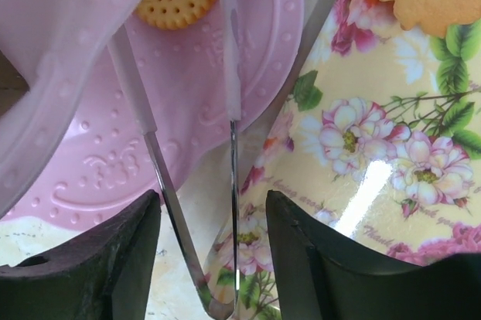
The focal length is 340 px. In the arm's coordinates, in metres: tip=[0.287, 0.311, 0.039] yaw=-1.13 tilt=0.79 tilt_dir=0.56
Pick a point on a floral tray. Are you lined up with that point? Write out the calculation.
Floral tray: at (411, 131)
Where the gripper would land if it went straight down: (221, 187)
Gap right in the picture ~ 0.089 m
Gap up in the picture ~ 0.030 m
Picture right, in the arm's axes = (cos(yaw), sin(yaw)) = (cos(-1.13), sin(-1.13)) = (0.427, -0.904)
Picture up, in the arm's axes = (-sin(yaw), cos(yaw)) = (0.904, 0.427)
Move = gap right * picture right + gap up * picture up = 0.089 * (0.427, -0.904) + 0.030 * (0.904, 0.427) = (0.065, -0.068) m
New position = tip + move = (0.287, 0.311) + (0.065, -0.068) = (0.352, 0.243) m
Length of the move = sqrt(0.065**2 + (-0.068)**2) = 0.094 m
Lined up (within 0.02 m)? 0.094 >= 0.02, so no
